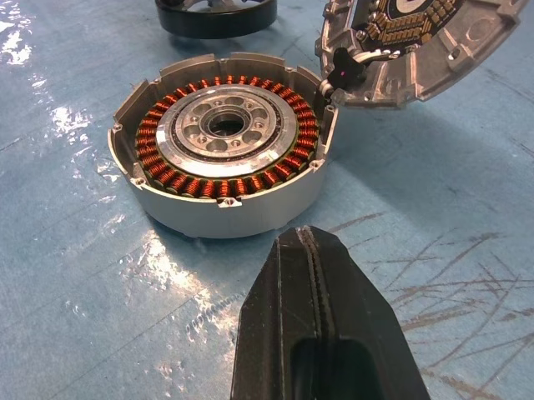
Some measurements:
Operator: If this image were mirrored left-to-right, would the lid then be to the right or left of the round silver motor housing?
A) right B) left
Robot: B) left
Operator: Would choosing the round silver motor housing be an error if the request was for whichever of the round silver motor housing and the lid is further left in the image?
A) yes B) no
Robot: B) no
